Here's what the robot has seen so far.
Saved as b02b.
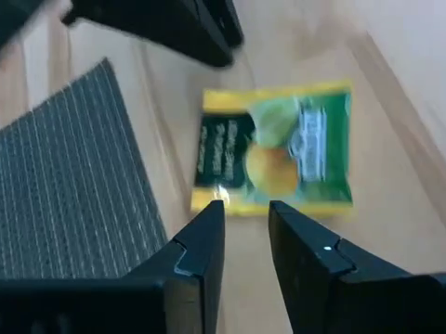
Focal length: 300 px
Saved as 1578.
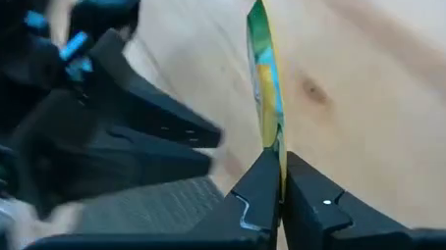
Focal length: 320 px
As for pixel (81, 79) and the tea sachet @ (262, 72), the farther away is pixel (81, 79).
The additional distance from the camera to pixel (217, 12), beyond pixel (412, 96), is 0.09 m.
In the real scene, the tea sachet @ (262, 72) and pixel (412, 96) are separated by 0.06 m, point to point.
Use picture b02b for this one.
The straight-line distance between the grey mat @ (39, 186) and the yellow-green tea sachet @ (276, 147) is 0.16 m.
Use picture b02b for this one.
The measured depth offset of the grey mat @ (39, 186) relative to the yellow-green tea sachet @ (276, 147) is 0.05 m.
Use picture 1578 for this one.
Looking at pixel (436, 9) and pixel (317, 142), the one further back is pixel (317, 142).
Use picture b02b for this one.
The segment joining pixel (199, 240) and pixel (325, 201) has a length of 0.08 m.
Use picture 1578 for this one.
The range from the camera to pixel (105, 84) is 0.16 m.
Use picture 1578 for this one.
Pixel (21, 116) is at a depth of 0.14 m.
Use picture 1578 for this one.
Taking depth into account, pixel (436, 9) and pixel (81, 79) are 0.17 m apart.
